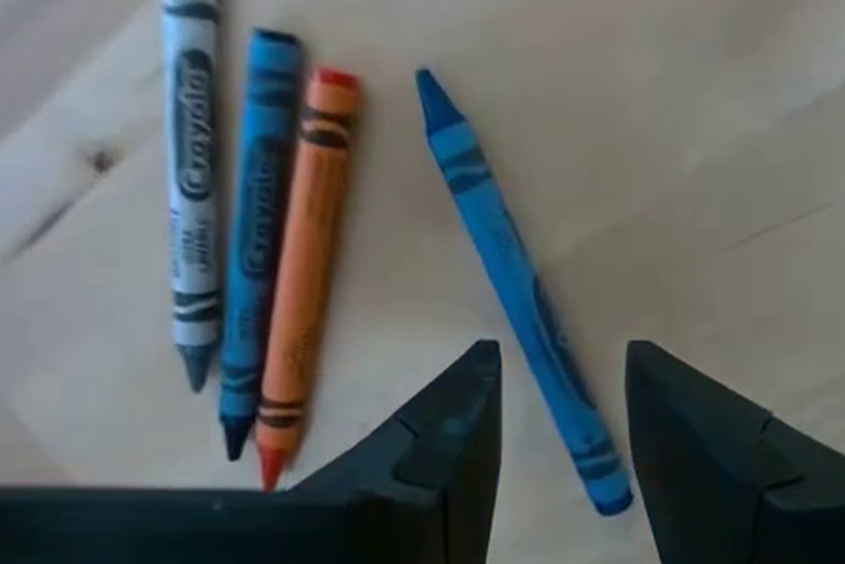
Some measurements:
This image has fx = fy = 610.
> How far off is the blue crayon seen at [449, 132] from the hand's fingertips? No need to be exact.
approximately 5 cm
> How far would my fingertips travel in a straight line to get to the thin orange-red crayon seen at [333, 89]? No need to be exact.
approximately 7 cm
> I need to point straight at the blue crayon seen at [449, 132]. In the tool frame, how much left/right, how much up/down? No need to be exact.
left: 2 cm / up: 4 cm
